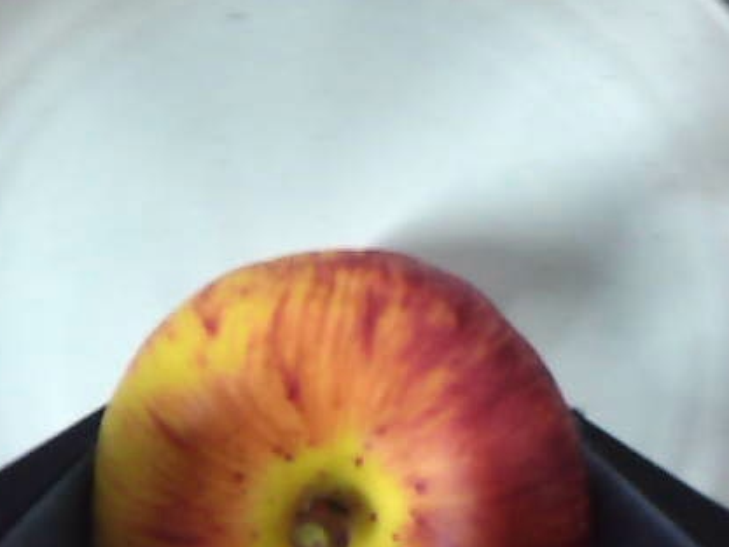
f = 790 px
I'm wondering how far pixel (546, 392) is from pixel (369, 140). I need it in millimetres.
about 82 mm
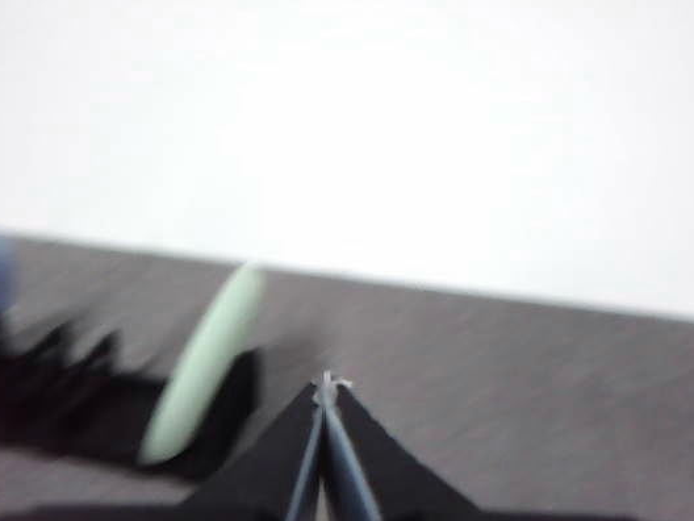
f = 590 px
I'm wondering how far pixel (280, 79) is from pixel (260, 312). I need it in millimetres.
about 303 mm
